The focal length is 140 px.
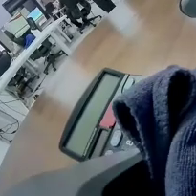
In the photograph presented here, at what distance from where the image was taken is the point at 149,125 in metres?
0.073

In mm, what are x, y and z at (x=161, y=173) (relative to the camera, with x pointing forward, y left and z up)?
(77, -33, -46)

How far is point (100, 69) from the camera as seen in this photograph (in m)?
0.315

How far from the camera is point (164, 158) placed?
0.247 ft

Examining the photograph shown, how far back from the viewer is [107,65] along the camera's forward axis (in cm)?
30.5

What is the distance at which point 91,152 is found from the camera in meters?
0.153

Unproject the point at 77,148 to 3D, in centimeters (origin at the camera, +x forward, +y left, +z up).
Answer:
(16.3, 2.3, -5.3)

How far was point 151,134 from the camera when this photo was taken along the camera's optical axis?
0.074 meters

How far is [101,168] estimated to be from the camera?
8.1 cm

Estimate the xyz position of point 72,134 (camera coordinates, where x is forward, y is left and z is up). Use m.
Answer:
(0.175, 0.030, -0.041)

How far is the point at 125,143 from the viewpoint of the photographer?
5.47 inches

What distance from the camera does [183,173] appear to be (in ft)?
0.208
